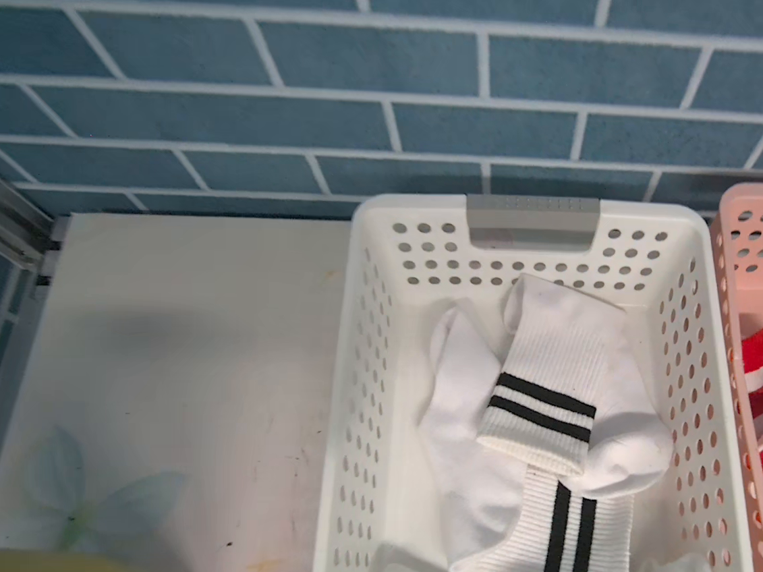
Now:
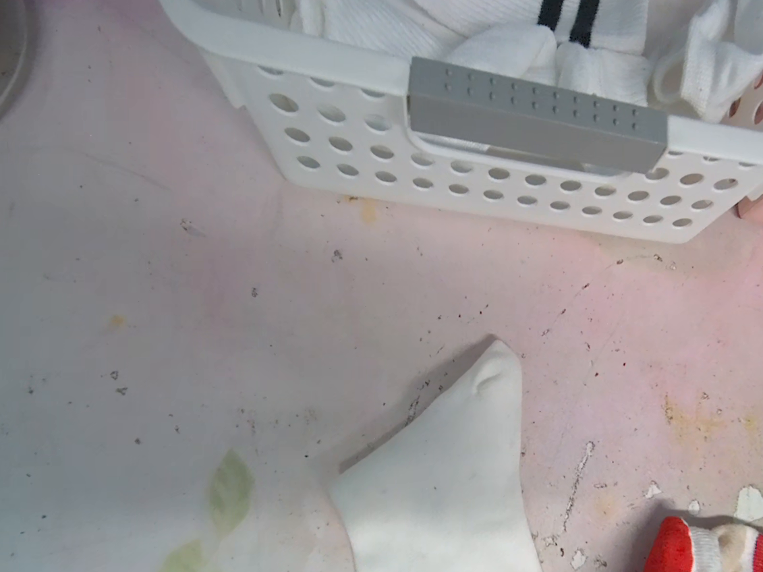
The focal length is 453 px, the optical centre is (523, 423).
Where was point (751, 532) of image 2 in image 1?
out of view
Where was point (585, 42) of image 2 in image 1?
out of view
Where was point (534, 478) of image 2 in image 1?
out of view
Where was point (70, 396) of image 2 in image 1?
out of view
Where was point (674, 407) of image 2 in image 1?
out of view
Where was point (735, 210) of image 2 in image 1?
out of view
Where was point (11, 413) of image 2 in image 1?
out of view
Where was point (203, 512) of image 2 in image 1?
out of view
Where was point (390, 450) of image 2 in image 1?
out of view
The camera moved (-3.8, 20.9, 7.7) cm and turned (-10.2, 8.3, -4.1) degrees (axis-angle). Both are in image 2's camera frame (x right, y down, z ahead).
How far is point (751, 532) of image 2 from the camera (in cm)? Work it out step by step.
In image 1: out of view, so can't triangulate
Estimated depth ≈ 22.5 cm
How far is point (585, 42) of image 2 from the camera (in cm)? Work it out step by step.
In image 1: out of view, so can't triangulate
Estimated depth ≈ 21.2 cm
